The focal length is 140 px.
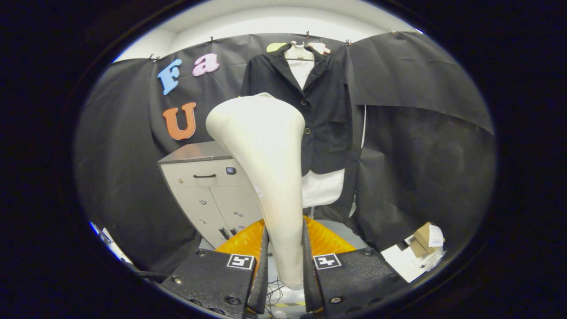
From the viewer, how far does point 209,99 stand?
24.02 inches

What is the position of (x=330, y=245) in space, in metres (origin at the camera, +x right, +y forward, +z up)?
(0.031, 0.083, -0.070)

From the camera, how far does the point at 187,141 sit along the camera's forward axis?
0.666 meters

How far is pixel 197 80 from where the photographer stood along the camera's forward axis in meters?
0.526

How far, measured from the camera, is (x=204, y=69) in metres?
0.508

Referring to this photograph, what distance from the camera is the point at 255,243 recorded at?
88 mm

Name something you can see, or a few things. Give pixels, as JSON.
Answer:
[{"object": "hanging jacket", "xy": [328, 106]}, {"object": "garment steamer", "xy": [270, 177]}, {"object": "grey cabinet", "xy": [208, 186]}]

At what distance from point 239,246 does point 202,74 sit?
2.848 ft

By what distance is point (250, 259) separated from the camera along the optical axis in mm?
61

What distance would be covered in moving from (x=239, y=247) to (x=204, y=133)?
77.3 centimetres

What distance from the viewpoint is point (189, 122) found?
62.8 centimetres

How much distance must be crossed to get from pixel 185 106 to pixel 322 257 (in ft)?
2.919

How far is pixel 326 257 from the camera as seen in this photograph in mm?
62

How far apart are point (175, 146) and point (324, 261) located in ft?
3.056

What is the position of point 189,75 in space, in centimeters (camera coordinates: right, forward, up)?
(-54.4, 48.7, 55.2)
